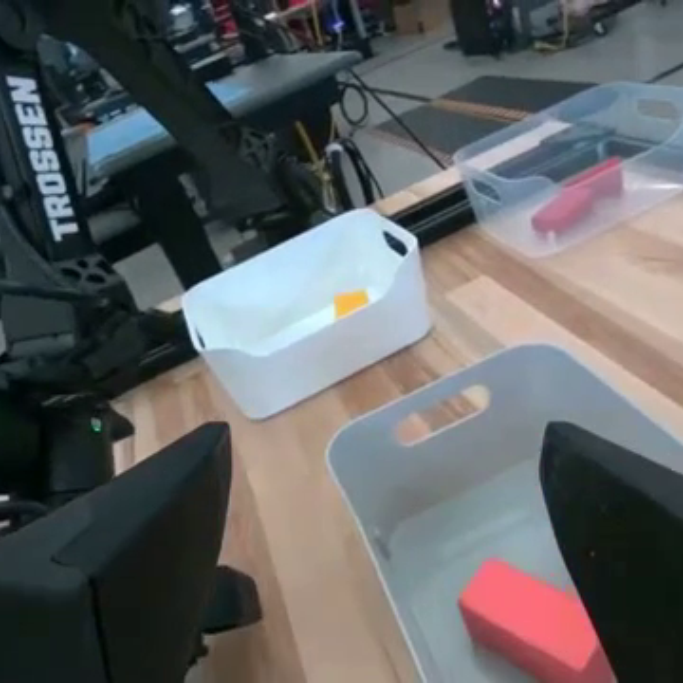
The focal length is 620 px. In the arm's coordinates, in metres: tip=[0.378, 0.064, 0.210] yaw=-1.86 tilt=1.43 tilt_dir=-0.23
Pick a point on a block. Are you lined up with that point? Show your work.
Block: pixel (526, 619)
Where the gripper would land if lowered straight down: below the picture
Error right in the picture ~ 0.006 m
Error up in the picture ~ 0.085 m
Picture right, in the arm's axes = (cos(yaw), sin(yaw)) = (cos(-1.86), sin(-1.86)) = (-0.285, -0.958)
Picture up, in the arm's axes = (-sin(yaw), cos(yaw)) = (0.958, -0.285)
Move = error right * picture right + error up * picture up = 0.006 * (-0.285, -0.958) + 0.085 * (0.958, -0.285) = (0.080, -0.030) m
New position = tip + move = (0.378, 0.064) + (0.080, -0.030) = (0.458, 0.034) m
Distance to move = sqrt(0.080**2 + (-0.030)**2) = 0.085 m
Lined up (within 0.02 m)? 0.085 >= 0.02, so no
